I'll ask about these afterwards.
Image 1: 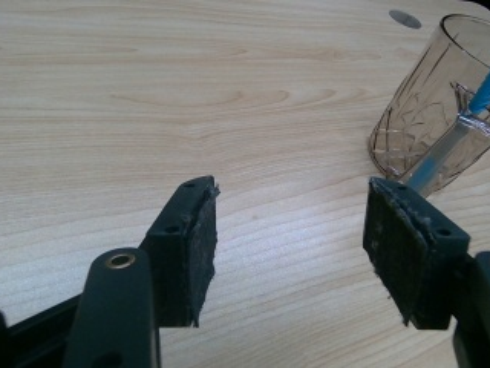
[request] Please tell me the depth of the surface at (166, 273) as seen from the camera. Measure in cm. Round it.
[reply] 7 cm
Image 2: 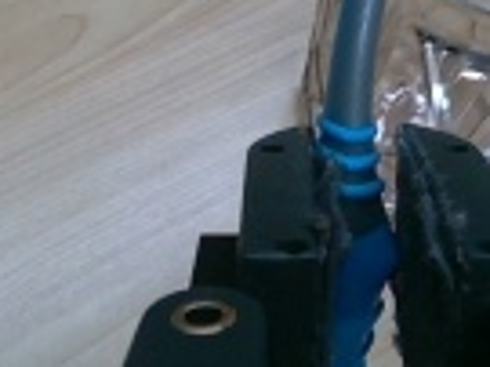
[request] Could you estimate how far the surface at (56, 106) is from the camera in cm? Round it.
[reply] 26 cm
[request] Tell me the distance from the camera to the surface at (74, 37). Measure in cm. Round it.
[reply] 27 cm
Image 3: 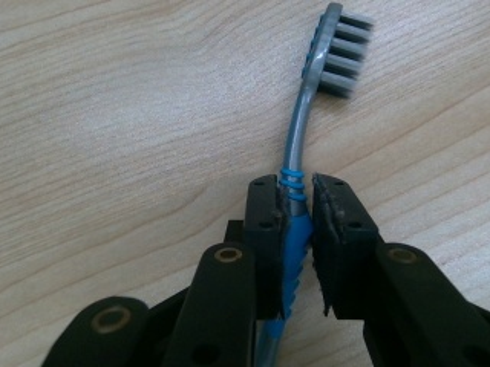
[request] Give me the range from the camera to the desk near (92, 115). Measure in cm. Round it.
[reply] 12 cm
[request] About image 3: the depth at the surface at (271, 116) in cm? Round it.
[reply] 11 cm
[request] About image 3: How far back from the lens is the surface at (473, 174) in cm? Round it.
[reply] 11 cm
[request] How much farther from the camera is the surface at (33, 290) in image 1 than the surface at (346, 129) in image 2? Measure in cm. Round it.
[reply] 5 cm
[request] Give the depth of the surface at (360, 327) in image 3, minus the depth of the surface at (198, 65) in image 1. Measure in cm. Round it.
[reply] -18 cm
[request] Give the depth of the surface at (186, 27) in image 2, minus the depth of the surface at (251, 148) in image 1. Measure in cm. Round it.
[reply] 4 cm
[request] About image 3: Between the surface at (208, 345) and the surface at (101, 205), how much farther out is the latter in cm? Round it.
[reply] 7 cm
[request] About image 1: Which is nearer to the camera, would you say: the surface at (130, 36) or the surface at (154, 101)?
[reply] the surface at (154, 101)
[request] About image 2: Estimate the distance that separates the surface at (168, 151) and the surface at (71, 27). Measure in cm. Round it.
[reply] 6 cm
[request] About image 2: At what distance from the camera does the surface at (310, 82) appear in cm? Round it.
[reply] 25 cm
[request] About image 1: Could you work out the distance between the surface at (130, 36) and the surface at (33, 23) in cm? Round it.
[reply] 7 cm
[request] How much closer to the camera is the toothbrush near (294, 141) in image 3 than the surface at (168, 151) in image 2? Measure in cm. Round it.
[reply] 16 cm
